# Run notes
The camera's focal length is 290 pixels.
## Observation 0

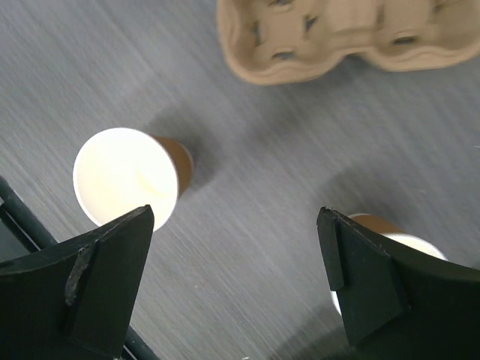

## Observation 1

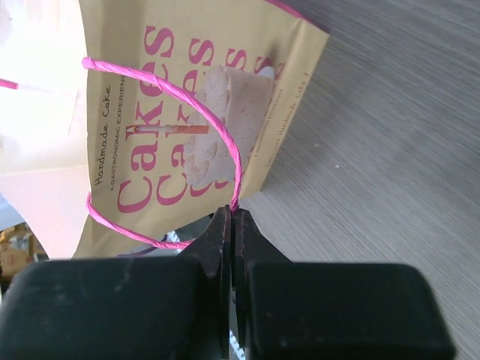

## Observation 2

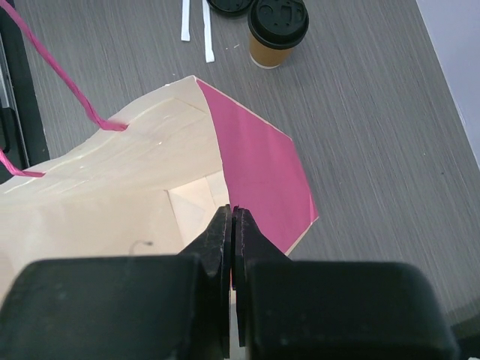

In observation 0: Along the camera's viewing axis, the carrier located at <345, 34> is 23 cm out.
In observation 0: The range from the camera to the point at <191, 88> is 30 cm.
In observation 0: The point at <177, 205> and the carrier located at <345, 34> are 23 cm apart.
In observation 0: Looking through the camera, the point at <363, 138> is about 29 cm away.
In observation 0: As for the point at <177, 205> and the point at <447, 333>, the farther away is the point at <177, 205>.
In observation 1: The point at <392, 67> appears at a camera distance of 27 cm.
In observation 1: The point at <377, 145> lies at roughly 29 cm from the camera.
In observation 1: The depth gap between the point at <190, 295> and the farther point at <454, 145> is 21 cm.
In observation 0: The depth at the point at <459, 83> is 27 cm.
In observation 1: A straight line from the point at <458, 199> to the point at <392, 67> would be 13 cm long.
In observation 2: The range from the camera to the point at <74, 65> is 47 cm.
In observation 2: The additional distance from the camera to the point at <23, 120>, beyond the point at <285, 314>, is 42 cm.
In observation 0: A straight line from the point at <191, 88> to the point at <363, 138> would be 18 cm long.
